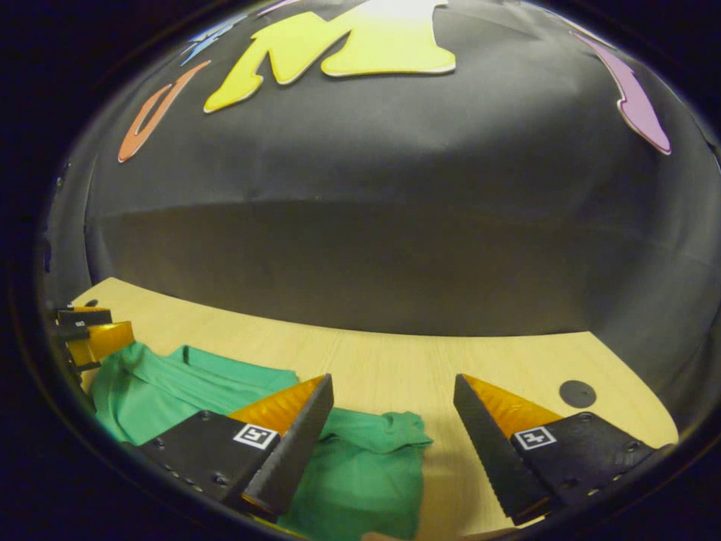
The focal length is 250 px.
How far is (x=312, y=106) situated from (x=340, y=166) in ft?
0.296

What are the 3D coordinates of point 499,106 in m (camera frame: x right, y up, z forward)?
(0.120, 0.179, 0.146)

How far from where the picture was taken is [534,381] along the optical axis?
0.595 feet

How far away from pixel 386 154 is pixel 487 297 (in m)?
0.196

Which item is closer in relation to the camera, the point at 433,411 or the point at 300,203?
the point at 433,411

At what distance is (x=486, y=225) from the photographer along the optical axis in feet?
0.653

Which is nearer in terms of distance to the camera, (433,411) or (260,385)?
(433,411)

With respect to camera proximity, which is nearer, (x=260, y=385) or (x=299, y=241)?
(x=260, y=385)

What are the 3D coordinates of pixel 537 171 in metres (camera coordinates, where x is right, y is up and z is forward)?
(0.161, 0.109, 0.163)

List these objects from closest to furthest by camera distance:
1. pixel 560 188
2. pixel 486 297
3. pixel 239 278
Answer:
pixel 560 188, pixel 486 297, pixel 239 278

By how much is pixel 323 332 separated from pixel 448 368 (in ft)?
0.515

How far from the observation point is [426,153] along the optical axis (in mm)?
182

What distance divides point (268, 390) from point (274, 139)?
0.276 meters

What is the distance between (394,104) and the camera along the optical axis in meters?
0.173

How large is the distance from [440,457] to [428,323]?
173 millimetres

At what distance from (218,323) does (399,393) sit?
10.27 inches

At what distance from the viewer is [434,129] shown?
0.565ft

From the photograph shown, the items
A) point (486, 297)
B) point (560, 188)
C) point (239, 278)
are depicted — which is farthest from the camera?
point (239, 278)

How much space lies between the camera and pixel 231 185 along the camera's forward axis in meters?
0.230

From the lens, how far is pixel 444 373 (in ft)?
0.712

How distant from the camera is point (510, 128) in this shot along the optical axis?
15.1 centimetres

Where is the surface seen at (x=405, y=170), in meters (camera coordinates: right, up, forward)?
(0.037, 0.100, 0.193)

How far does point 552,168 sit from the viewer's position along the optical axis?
15.6cm
